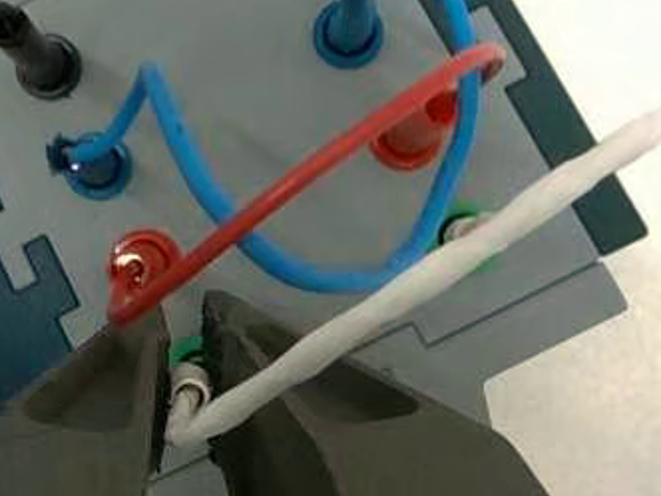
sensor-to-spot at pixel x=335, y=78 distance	17.4 centimeters.
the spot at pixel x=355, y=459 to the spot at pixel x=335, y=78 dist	10.4 centimeters.
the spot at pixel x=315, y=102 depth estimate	17.4 centimeters.
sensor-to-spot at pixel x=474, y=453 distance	8.8 centimeters.
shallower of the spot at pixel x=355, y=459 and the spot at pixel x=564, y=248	The spot at pixel x=355, y=459.
